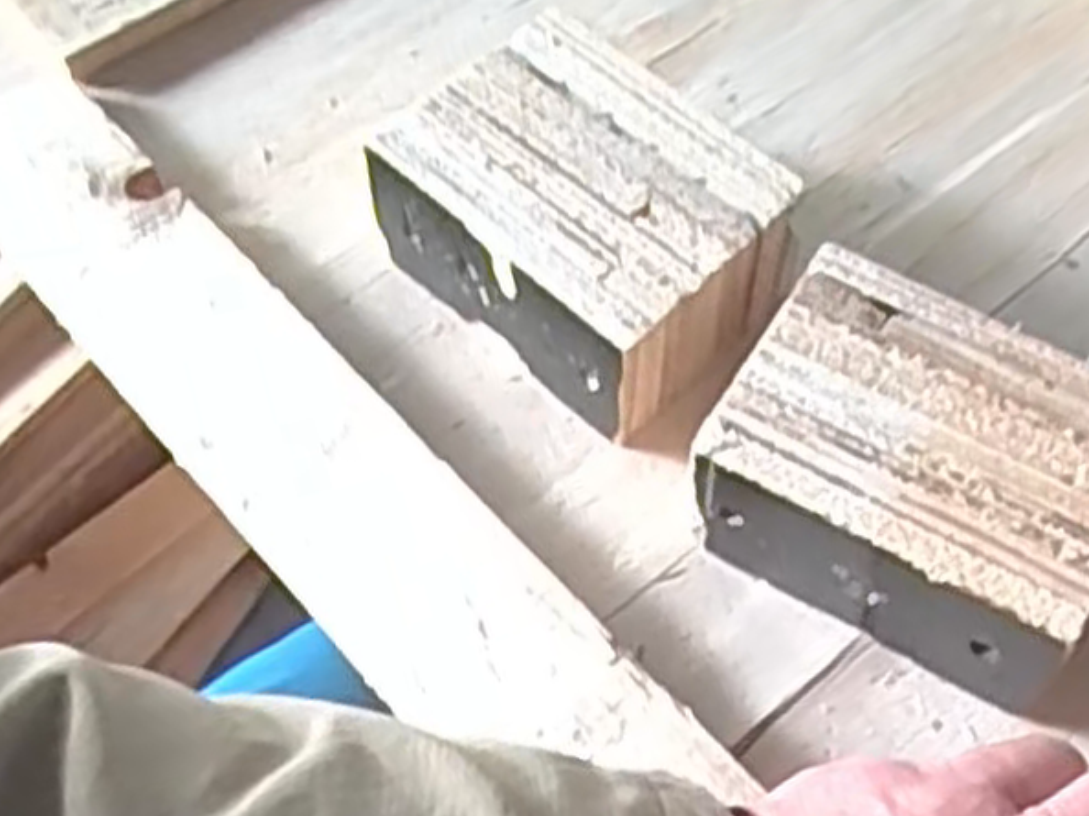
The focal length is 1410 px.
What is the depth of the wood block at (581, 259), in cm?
49.7
